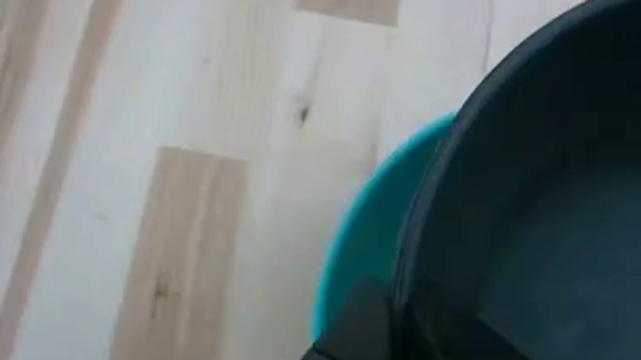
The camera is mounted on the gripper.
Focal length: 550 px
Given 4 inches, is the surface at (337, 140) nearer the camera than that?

No.

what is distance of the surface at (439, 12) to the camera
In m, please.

0.257 metres.

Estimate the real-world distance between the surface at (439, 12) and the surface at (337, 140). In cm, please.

7.9 centimetres.

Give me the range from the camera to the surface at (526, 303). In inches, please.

5.3 inches.

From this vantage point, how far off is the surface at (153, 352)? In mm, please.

209 millimetres.

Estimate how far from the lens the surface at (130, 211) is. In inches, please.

8.8 inches.

